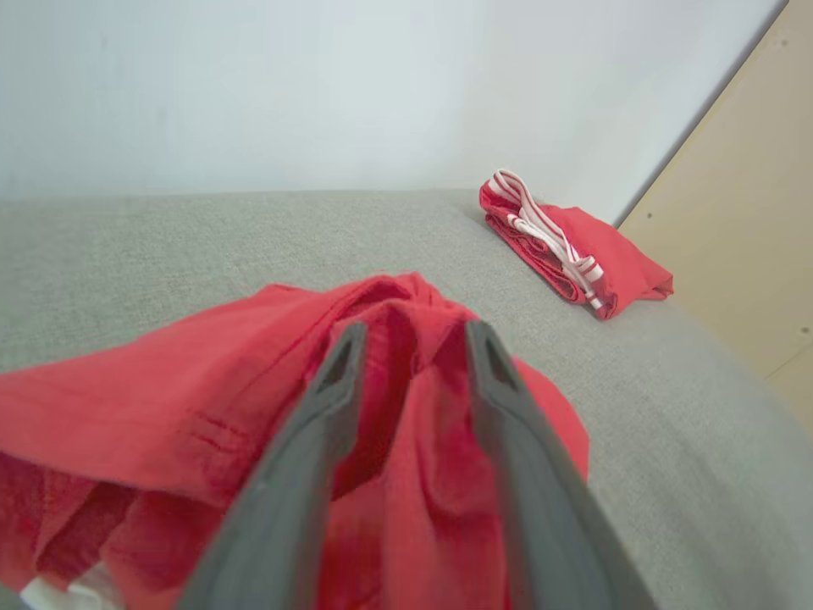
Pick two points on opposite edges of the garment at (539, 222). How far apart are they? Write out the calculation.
Actual span ≈ 18.9 cm
Edges: (487, 180), (634, 299)
Span in the image = √((634 − 487)² + (299 − 180)²) = 189 px
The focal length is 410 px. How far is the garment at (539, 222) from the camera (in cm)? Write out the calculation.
Depth = focal length × actual span ÷ span in the image = 410 × 18.9 ÷ 189 = 41.0 cm
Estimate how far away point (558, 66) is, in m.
0.655
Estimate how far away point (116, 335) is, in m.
0.184
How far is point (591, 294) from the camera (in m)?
0.369
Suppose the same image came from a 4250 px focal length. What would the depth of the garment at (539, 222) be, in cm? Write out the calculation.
Depth = focal length × actual span ÷ span in the image = 4250 × 18.9 ÷ 189 = 425.0 cm
